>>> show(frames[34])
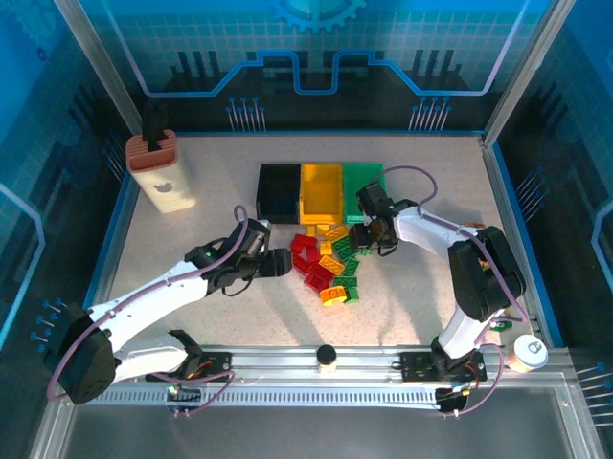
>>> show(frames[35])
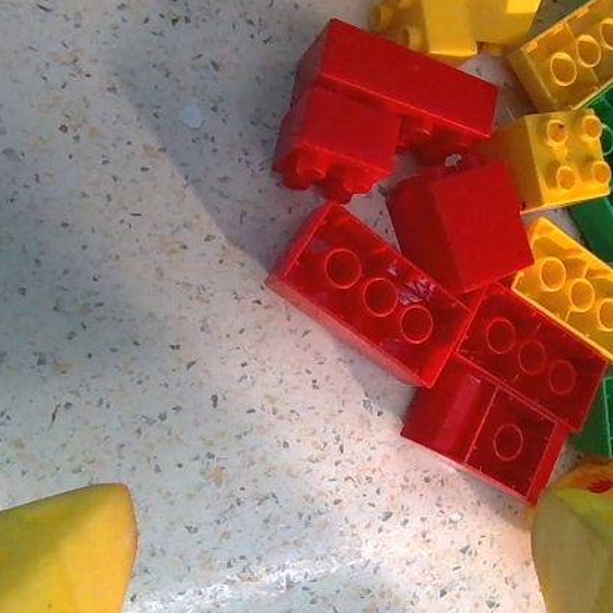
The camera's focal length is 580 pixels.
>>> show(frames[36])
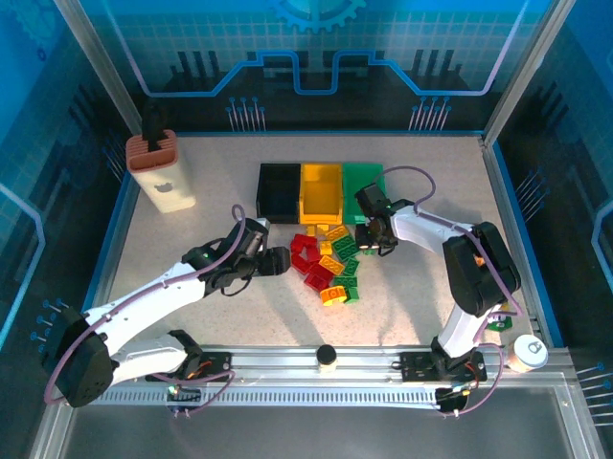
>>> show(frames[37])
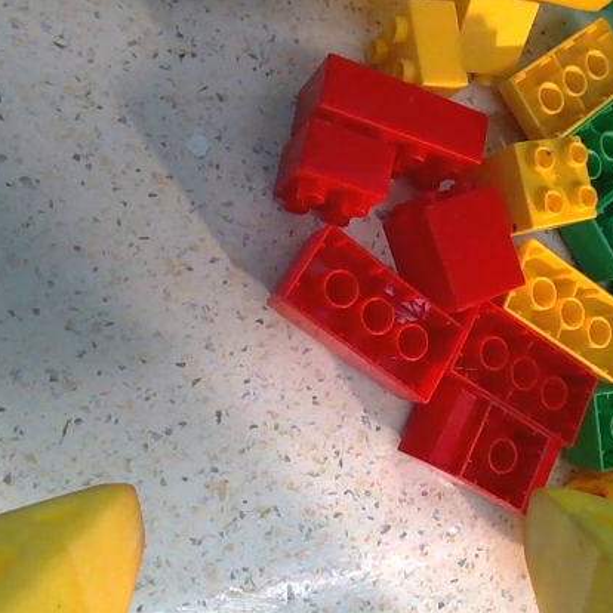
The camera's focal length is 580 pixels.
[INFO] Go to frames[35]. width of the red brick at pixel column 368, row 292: 3.3cm.
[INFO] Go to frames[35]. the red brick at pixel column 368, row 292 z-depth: 19.0cm.
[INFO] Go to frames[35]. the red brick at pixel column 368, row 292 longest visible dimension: 6.5cm.
